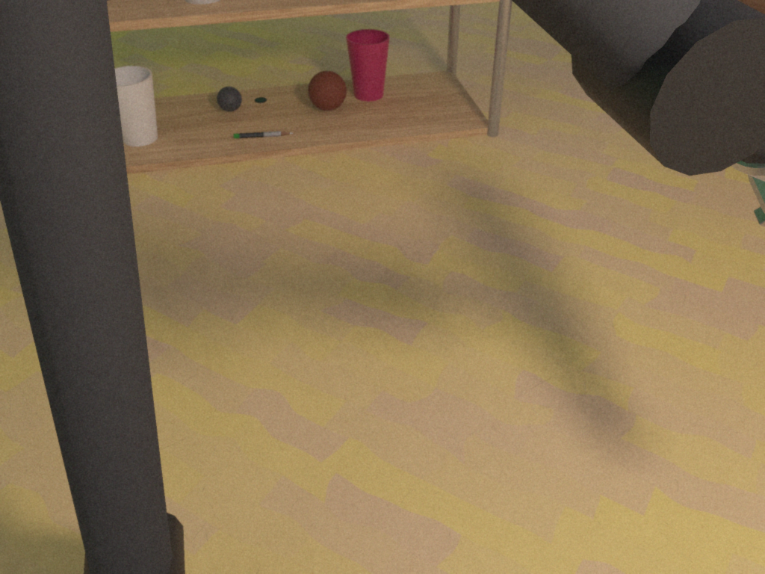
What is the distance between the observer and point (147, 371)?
0.371 metres

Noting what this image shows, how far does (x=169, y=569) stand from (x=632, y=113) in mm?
389

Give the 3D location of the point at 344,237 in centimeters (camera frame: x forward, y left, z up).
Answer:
(100.5, 5.3, 6.8)

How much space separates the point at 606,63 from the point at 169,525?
1.313 feet

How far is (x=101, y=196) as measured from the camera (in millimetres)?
290

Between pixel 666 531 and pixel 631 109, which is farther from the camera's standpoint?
pixel 666 531

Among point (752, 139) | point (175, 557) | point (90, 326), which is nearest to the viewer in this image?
point (752, 139)

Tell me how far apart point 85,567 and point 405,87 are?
41.89 inches

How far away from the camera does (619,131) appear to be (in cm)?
124.2

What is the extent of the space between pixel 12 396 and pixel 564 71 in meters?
1.136

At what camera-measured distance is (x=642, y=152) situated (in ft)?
3.889

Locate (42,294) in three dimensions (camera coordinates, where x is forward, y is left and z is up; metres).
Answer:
(0.308, 0.143, -0.003)

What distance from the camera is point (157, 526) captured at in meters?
0.433

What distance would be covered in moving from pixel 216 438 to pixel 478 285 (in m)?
0.376

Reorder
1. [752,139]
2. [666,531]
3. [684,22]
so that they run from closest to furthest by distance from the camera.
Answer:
1. [684,22]
2. [752,139]
3. [666,531]

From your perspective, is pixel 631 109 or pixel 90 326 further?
pixel 90 326

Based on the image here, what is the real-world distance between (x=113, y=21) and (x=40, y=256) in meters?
0.819

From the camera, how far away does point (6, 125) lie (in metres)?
0.262

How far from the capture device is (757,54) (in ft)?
0.896

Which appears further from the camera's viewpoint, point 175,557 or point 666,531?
point 666,531

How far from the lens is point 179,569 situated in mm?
482

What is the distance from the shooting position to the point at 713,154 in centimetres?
29.8

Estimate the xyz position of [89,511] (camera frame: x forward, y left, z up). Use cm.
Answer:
(40.0, 16.0, -12.2)
